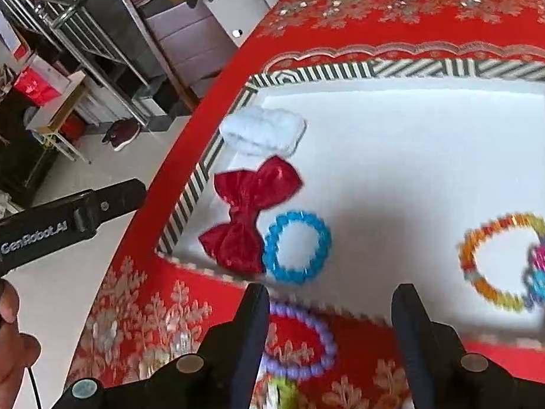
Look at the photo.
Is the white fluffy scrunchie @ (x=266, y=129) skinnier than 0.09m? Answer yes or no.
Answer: Yes.
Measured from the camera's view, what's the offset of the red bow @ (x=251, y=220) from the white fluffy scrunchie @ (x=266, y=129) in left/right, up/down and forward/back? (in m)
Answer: 0.008m to the left; 0.085m down; 0.025m back.
